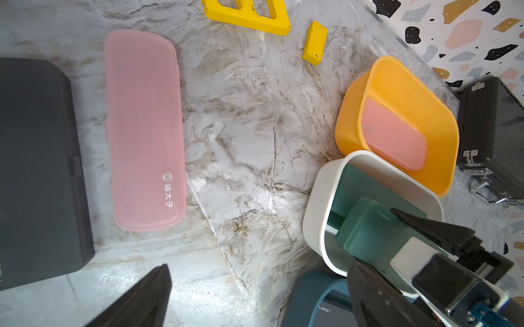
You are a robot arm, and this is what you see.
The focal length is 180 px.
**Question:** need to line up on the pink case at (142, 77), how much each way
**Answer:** Left: 135 millimeters; up: 81 millimeters

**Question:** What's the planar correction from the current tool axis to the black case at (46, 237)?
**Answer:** Left: 199 millimeters; down: 42 millimeters

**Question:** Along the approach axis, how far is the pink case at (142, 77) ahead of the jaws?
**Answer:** 173 millimeters

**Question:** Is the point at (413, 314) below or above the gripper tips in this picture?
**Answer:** Below

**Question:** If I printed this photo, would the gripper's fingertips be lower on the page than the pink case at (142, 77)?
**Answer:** Yes

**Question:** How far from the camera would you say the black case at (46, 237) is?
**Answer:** 171 millimeters

